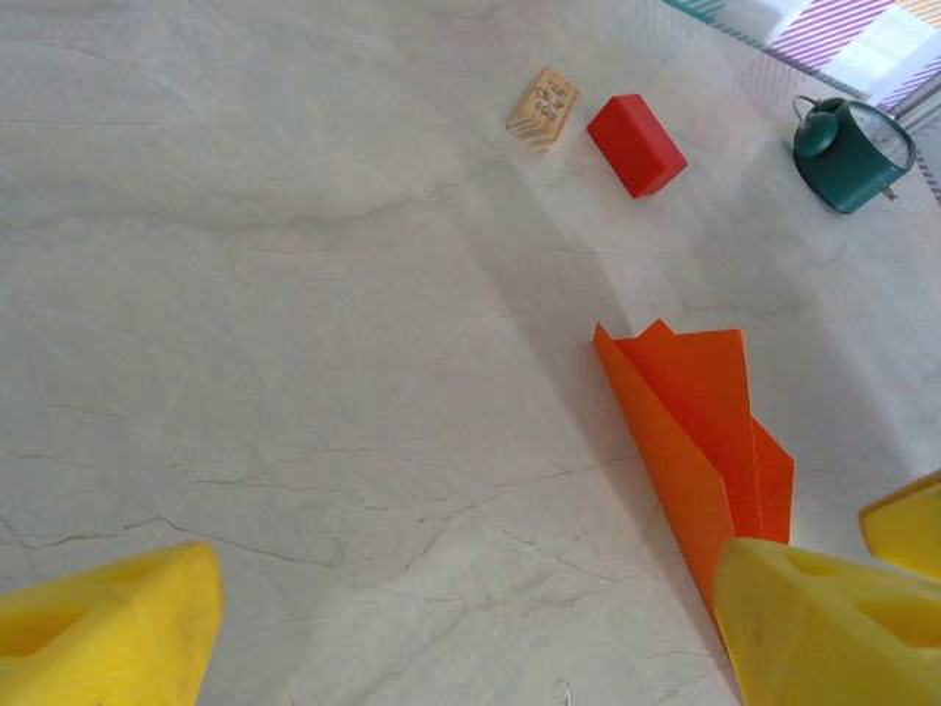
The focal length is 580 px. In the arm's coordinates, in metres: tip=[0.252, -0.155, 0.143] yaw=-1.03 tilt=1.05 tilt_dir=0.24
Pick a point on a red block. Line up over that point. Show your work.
Red block: pixel (635, 143)
Where the gripper would land: (289, 630)
Gap right in the image ≈ 0.166 m
Gap up in the image ≈ 0.280 m
Image right, in the arm's axes = (cos(yaw), sin(yaw)) = (cos(-1.03), sin(-1.03)) = (0.515, -0.857)
Image up, in the arm's axes = (-sin(yaw), cos(yaw)) = (0.857, 0.515)
Move = gap right * image right + gap up * image up = 0.166 * (0.515, -0.857) + 0.280 * (0.857, 0.515) = (0.325, 0.002) m
New position = tip + move = (0.252, -0.155) + (0.325, 0.002) = (0.577, -0.153) m
Distance to move = sqrt(0.325^2 + 0.002^2) = 0.325 m
Lined up already (within 0.02 m)? 0.325 >= 0.02, so no
